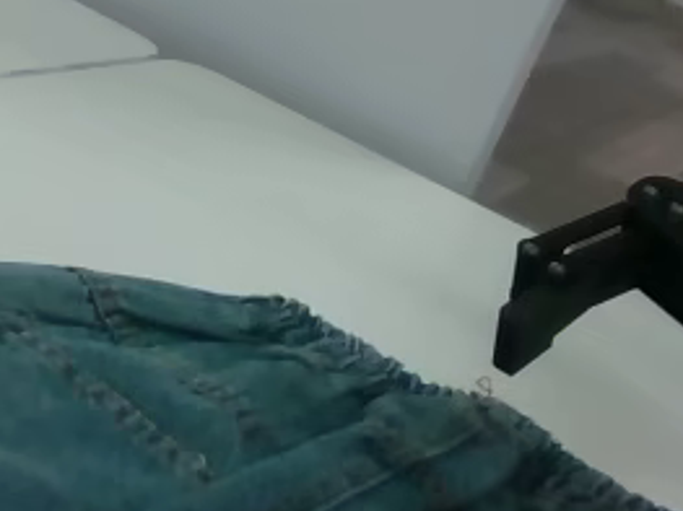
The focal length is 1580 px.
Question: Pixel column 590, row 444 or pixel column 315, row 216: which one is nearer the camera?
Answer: That would be pixel column 590, row 444.

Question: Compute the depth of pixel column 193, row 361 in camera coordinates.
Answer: Looks like 53.2 centimeters.

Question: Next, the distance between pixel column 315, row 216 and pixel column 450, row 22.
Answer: Somewhere around 19.6 centimeters.

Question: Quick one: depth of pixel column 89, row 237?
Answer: 61.5 centimeters, roughly.

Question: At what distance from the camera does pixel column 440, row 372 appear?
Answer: 63.3 centimeters or so.

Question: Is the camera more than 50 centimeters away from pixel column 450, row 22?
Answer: yes

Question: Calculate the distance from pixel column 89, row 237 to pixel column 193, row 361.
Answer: 10.6 centimeters or so.

